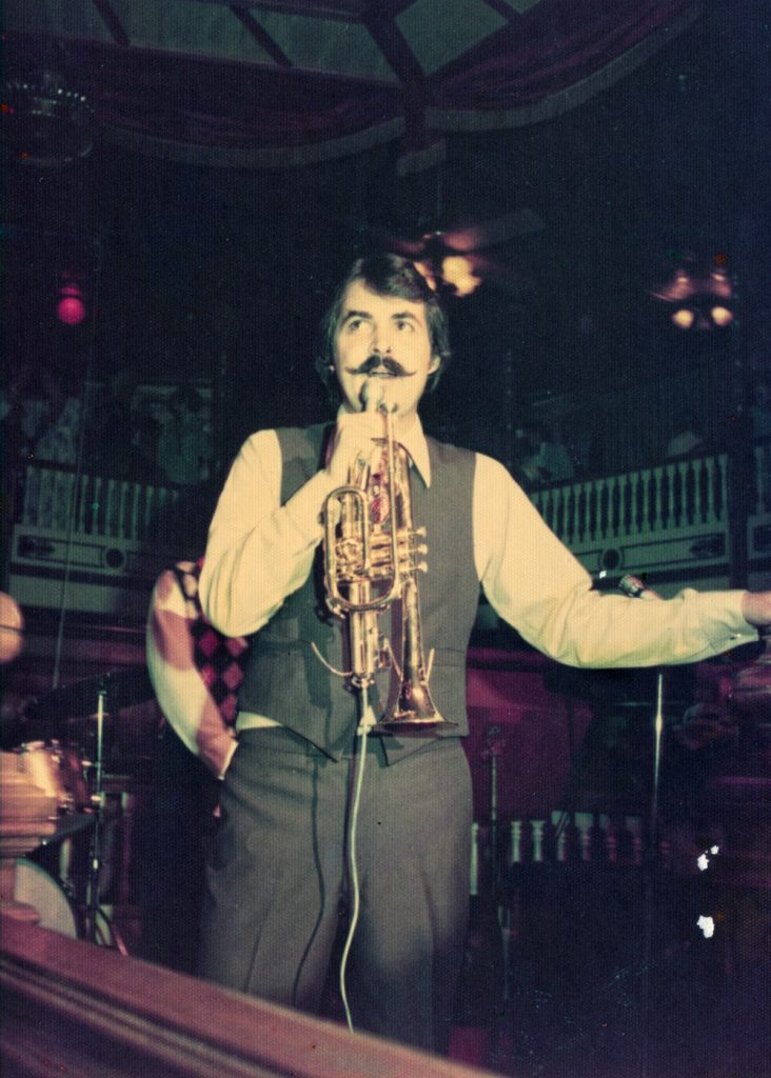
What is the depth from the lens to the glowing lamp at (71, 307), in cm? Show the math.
Edges: (71, 283), (71, 326)
True span across the view ≈ 24.0 cm
Span in the image = 326 − 283 = 43 px
Focal length ≈ 950 px
Depth = focal length × true span ÷ span in the image = 950 × 24.0 ÷ 43 = 530.2 cm
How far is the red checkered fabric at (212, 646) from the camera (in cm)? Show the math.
Edges: (170, 570), (238, 706)
True span across the view ≈ 33.8 cm
Span in the image = √((238 − 170)² + (706 − 570)²) = 152 px
Depth = focal length × true span ÷ span in the image = 950 × 33.8 ÷ 152 = 211.2 cm
